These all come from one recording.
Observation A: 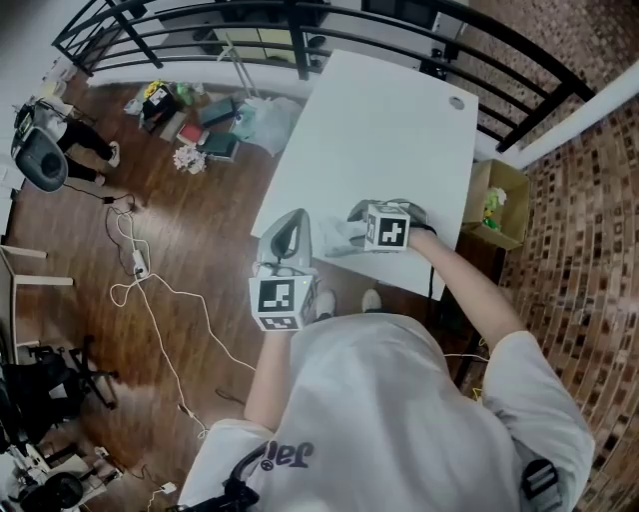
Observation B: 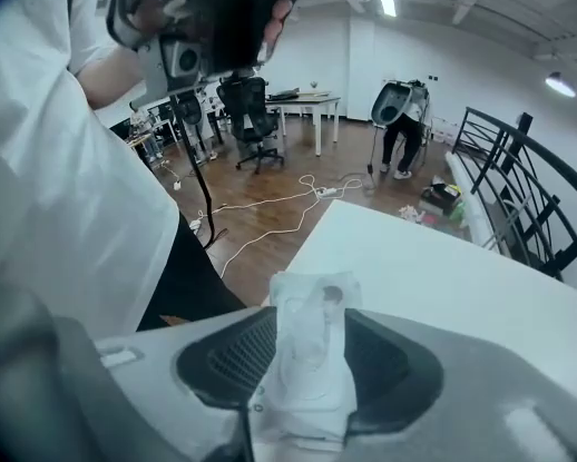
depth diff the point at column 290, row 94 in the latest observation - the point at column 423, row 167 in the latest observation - 0.30 m
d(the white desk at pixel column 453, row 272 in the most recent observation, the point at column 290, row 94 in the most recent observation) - 3.04 m
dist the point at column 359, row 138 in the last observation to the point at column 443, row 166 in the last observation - 1.59 m
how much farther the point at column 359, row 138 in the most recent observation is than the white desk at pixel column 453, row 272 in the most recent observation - 2.50 m
